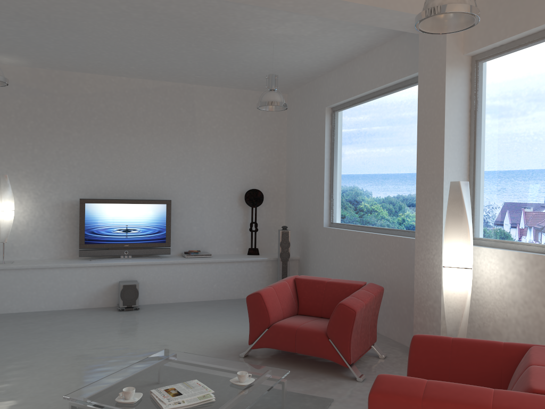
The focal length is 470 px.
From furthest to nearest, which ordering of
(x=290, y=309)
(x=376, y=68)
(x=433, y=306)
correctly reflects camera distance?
(x=376, y=68) > (x=290, y=309) > (x=433, y=306)

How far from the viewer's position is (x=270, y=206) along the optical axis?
27.6 feet

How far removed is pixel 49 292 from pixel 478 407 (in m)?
6.01

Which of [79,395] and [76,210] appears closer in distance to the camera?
[79,395]

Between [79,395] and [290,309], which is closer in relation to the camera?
[79,395]

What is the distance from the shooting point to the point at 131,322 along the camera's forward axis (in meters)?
6.01

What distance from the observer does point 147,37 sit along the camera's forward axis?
561cm

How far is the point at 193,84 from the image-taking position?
25.9ft

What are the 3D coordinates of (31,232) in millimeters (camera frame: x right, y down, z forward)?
(-3590, 417, 7036)

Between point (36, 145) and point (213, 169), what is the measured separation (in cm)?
272

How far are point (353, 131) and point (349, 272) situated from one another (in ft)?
6.39

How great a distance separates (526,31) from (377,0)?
48.9 inches

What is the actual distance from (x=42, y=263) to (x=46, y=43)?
2.95 m

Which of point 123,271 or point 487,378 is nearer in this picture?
point 487,378

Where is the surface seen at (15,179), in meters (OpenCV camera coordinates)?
(-3.78, -0.37, 6.95)

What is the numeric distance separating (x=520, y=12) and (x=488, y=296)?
2413 millimetres

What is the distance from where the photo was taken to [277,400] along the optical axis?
12.3 ft

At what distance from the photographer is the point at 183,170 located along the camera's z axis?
7.84m

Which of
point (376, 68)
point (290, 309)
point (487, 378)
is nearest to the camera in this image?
point (487, 378)

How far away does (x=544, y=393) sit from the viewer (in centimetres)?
218

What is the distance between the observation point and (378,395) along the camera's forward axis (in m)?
2.37

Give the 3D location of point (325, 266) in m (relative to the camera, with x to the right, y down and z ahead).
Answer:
(0.80, 0.92, 7.03)

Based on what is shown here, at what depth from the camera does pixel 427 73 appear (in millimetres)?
4666
